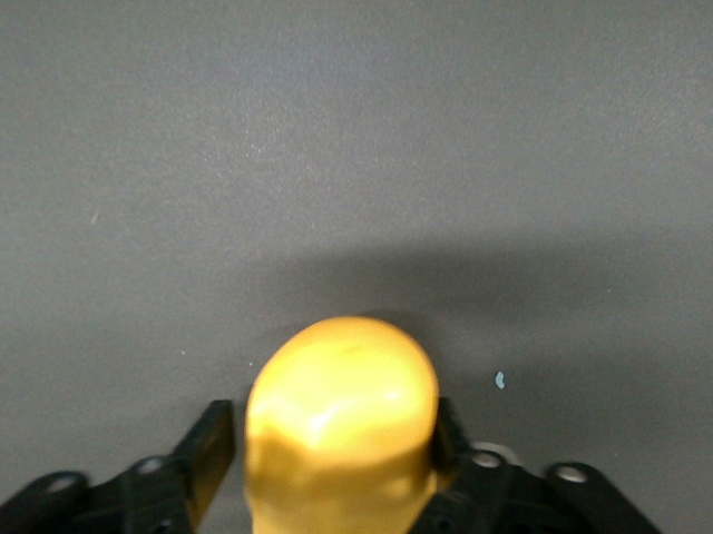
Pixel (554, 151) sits 15.8 cm from the camera.
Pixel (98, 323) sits 16.9 cm from the camera.
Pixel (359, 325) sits 14.2 cm from the camera.
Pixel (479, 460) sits 11.1 cm from the camera.
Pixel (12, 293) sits 16.8 cm from the camera.
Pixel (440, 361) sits 16.9 cm from the camera.
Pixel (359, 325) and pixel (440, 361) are 4.5 cm apart.
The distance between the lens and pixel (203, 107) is 15.9 cm.
